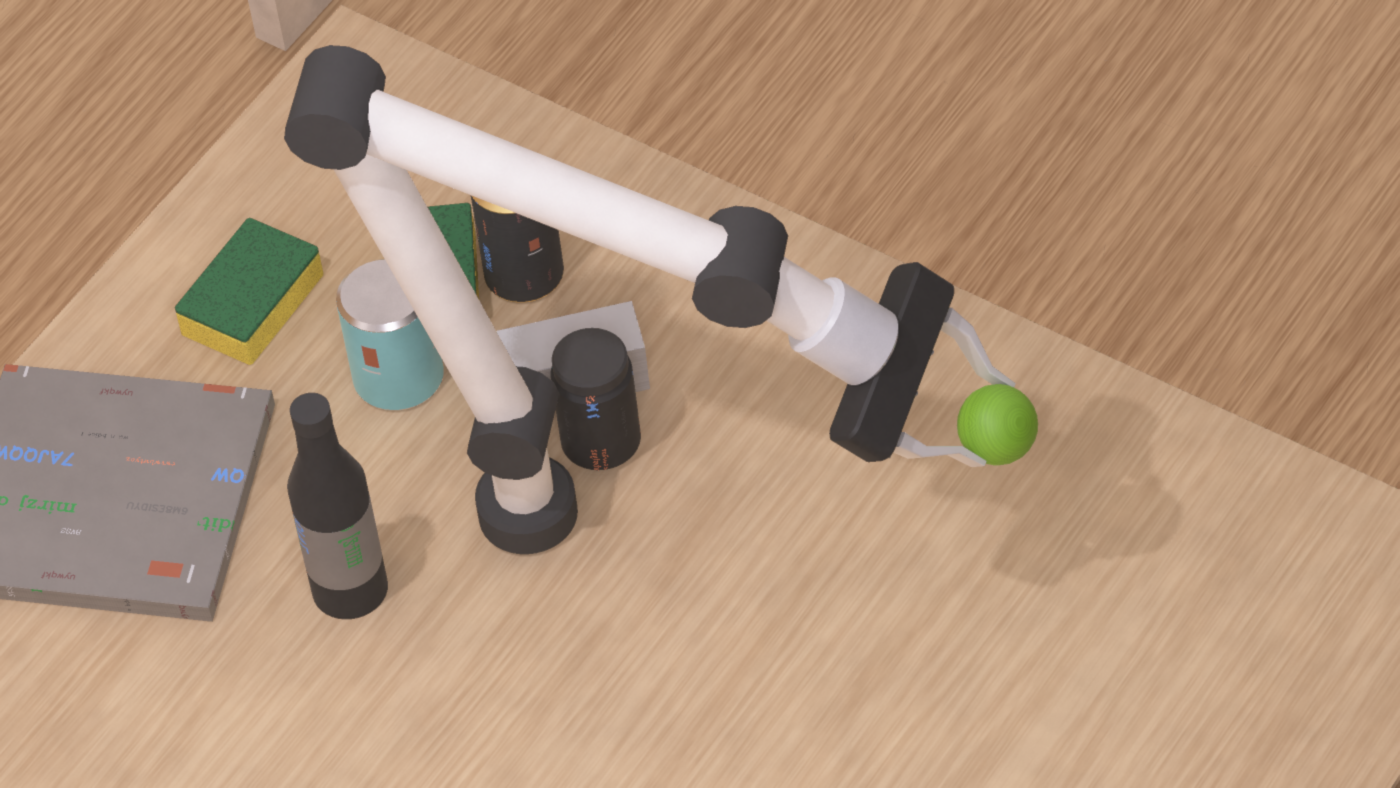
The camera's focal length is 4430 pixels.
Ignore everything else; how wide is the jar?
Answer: about 0.06 meters
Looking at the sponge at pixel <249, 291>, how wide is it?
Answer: about 0.08 meters
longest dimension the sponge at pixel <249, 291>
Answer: about 0.12 meters
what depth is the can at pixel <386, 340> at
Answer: about 3.49 meters
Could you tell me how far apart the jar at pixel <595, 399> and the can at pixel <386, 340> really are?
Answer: about 0.18 meters
